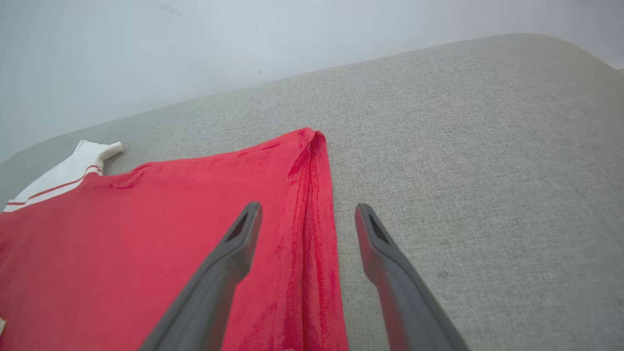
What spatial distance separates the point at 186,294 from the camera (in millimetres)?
63

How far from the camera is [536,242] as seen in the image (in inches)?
5.88

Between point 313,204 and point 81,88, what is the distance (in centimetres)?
81.6

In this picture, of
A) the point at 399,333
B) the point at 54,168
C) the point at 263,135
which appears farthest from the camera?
the point at 54,168

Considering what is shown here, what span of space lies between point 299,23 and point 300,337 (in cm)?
58.6

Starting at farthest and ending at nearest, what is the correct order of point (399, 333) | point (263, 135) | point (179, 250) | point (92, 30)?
1. point (92, 30)
2. point (263, 135)
3. point (179, 250)
4. point (399, 333)

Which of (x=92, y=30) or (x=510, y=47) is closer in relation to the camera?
(x=510, y=47)

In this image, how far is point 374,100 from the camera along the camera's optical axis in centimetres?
27.2

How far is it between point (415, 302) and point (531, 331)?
4.96 inches

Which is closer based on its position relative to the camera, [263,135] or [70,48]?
[263,135]

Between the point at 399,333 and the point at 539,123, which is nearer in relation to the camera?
the point at 399,333

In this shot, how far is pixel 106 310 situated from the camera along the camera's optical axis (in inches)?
6.97

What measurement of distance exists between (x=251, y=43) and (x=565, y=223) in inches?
24.29

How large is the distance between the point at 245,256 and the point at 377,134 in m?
0.188

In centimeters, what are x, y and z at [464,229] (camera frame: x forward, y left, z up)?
(16.2, -10.6, -3.7)

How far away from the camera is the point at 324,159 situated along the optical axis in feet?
0.724

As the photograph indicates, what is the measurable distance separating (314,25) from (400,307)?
1.973 ft

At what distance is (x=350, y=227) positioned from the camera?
179 millimetres

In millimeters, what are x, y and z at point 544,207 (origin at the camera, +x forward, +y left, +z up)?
(161, -164, -23)

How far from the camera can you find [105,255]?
0.205 m

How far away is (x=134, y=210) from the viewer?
0.231 m

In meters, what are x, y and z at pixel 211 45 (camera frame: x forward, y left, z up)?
(0.560, 0.234, 0.308)

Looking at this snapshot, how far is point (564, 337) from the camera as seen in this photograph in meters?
0.120
